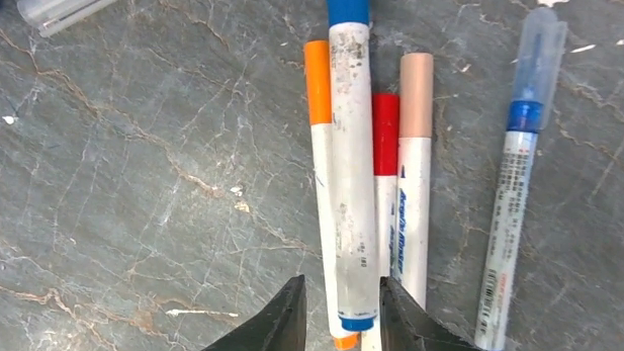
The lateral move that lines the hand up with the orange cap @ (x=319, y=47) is 0.4 inches to the left.
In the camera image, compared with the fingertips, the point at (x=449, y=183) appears higher.
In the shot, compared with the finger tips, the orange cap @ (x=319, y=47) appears higher.
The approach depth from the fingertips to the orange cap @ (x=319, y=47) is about 2.9 inches.
